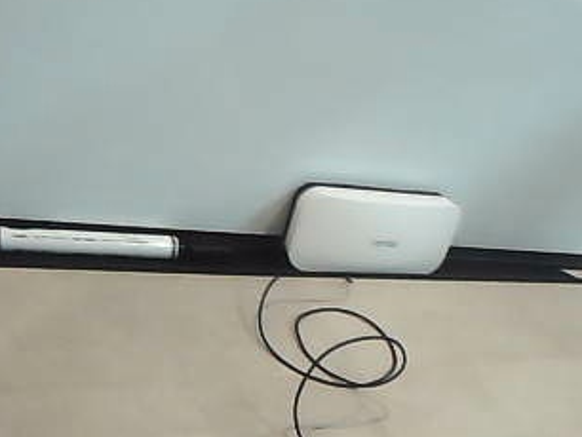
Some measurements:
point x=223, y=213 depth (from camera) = 22.8 inches.
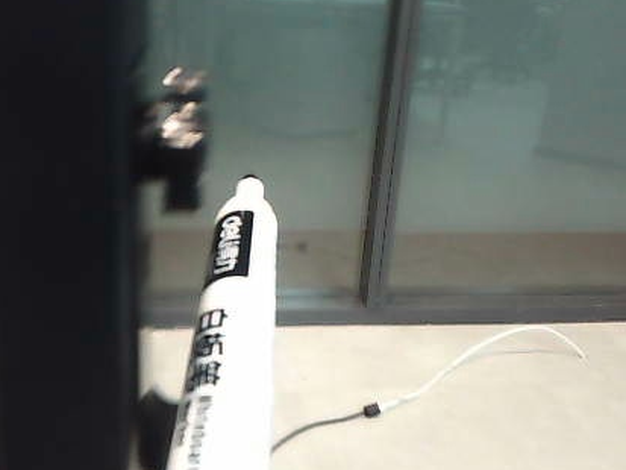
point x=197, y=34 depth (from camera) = 61.8 inches.
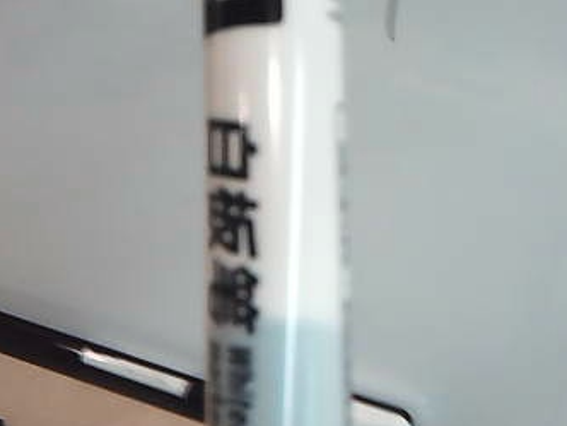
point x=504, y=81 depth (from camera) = 17.2 inches.
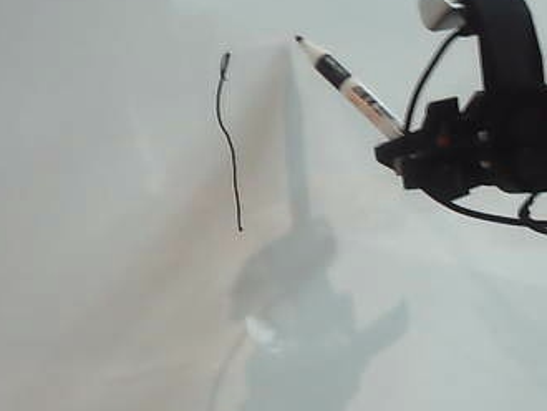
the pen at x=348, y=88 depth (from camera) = 21.2 inches.
